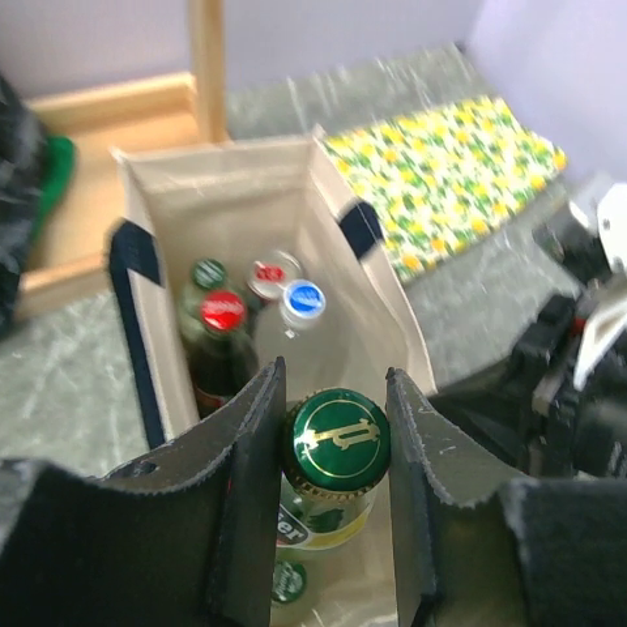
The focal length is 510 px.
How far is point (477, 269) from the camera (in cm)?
69.1
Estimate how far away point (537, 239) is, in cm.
20.6
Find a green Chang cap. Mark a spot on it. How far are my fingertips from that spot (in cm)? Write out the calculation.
Where the fingertips would meet: at (342, 377), depth ≈ 14.9 cm
Green Chang cap: at (336, 453), depth ≈ 12.1 cm
Forward = object depth − fingertip depth = 12.1 − 14.9 = -2.8 cm
Right of the fingertips ≈ 0.0 cm
Down from the fingertips ≈ 1.5 cm
Straight-line distance = √(forward² + right² + down²) = √((-2.8)² + 0.0² + 1.5²) = 3.2 cm
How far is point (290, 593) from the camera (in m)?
0.328
